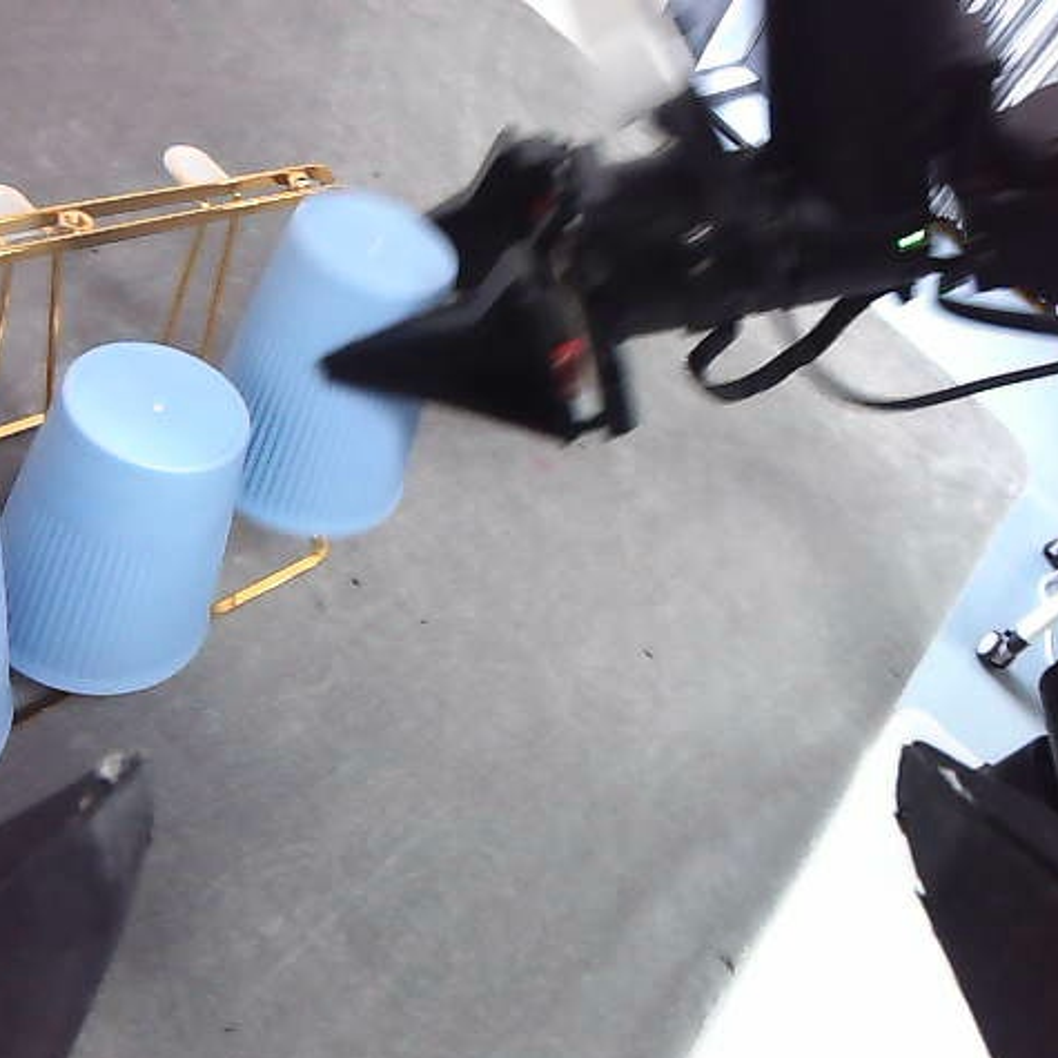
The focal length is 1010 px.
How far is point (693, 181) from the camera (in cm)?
32.4
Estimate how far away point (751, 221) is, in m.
0.320
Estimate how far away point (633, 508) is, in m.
0.620
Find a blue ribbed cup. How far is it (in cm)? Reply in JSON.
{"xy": [116, 522], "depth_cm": 31.3}
